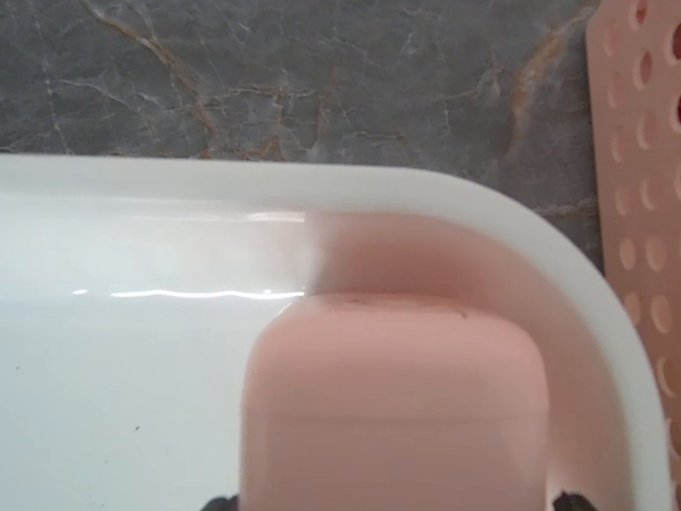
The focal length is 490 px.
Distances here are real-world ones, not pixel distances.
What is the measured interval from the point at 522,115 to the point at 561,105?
0.014 meters

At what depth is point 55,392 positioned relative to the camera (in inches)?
6.39

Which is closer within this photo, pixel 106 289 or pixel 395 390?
pixel 395 390

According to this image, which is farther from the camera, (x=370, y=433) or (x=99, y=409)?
(x=99, y=409)

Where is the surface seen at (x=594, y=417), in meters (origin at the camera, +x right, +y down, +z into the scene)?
(0.050, 0.029, 0.090)

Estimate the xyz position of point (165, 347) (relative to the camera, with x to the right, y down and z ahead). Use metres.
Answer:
(-0.053, 0.026, 0.160)

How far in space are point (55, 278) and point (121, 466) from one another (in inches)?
2.24

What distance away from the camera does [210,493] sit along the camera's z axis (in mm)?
159

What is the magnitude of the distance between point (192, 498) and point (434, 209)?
0.122 m

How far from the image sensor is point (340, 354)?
8.1 centimetres

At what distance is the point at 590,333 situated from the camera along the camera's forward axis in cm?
8.5

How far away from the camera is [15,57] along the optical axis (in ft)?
0.558

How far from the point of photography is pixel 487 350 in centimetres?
8.0

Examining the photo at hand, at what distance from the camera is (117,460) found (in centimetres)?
16.1

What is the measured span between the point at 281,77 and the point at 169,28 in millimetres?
40

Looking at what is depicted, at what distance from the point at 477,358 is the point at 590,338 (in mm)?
24

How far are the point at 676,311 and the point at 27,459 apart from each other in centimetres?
18.8

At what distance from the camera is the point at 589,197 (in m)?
0.156

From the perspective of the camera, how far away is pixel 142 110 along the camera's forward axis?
0.548 feet

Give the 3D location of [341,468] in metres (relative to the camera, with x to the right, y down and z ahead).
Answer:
(0.001, 0.032, 0.079)

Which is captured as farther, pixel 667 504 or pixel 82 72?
pixel 82 72
